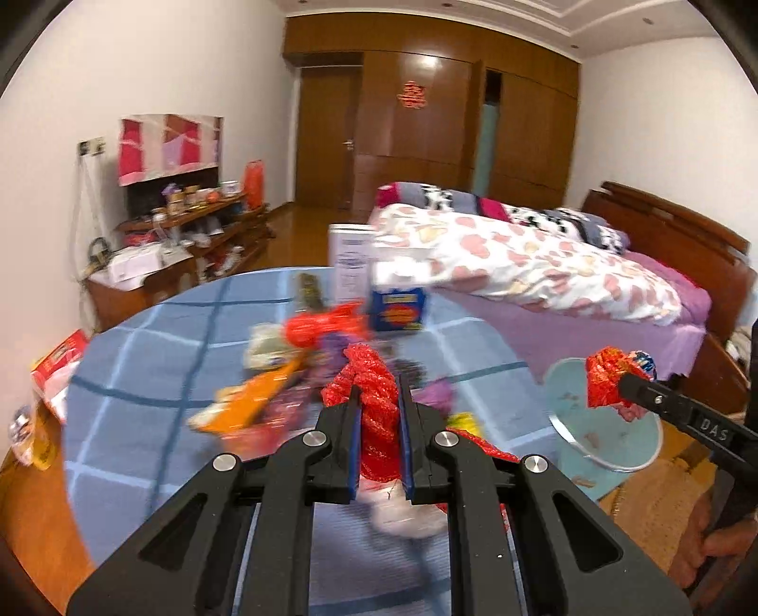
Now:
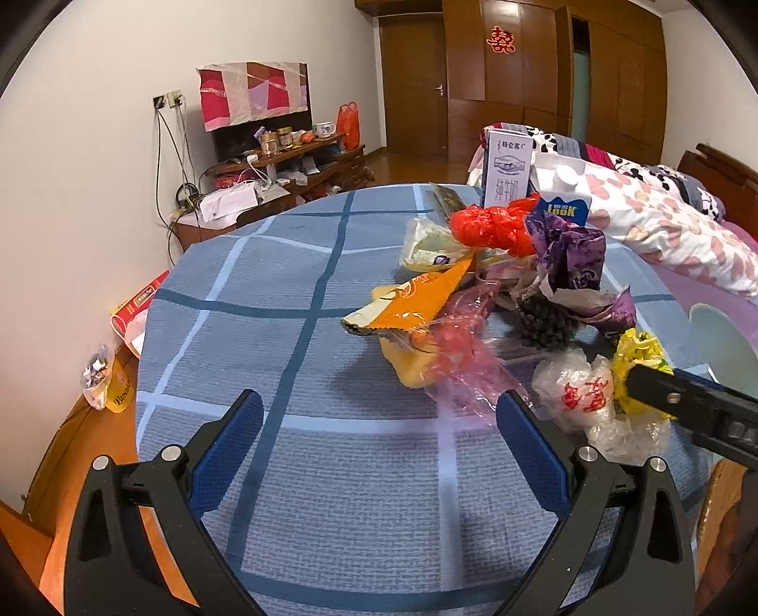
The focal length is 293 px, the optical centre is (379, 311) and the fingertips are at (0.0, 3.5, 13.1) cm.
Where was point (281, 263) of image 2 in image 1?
[161, 356]
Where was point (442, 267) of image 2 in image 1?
[279, 365]
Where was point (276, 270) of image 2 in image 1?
[158, 363]
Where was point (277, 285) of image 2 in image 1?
[157, 377]
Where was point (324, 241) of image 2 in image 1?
[197, 334]
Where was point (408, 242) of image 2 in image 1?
[249, 348]
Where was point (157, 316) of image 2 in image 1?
[72, 399]
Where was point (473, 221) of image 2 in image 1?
[298, 330]
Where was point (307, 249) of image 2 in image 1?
[182, 342]
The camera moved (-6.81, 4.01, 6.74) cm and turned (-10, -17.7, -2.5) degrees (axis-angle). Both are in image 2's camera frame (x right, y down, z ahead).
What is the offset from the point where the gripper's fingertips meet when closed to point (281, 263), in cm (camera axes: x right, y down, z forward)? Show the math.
Same point in image 1: (161, 356)
Lens distortion: too large to triangulate
Depth ≈ 29.1 cm
Right of the camera ≈ -10.3 cm
Down from the camera ≈ -5.0 cm
Offset = (right, down, depth) - fingertips = (-10.3, -5.0, 29.1) - (0.0, 3.5, 13.1) = (-10.3, -8.5, 16.0) cm
Between the fingers? no
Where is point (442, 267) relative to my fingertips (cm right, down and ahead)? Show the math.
Same point in image 1: (279, 365)
Lens distortion: too large to triangulate
Depth ≈ 23.5 cm
Right of the camera ≈ 5.2 cm
Down from the camera ≈ -3.7 cm
Offset = (right, down, depth) - fingertips = (5.2, -3.7, 23.5) - (0.0, 3.5, 13.1) = (5.2, -7.2, 10.4) cm
Between the fingers? no
